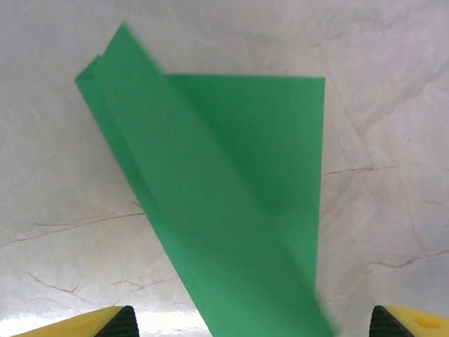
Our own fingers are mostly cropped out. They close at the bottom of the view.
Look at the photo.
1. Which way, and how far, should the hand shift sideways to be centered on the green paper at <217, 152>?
I'd say 1.3 centimeters to the left.
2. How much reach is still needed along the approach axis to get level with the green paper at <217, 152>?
Estimated 5.5 centimeters.
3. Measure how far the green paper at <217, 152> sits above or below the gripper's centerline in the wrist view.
About 2.8 centimeters up.
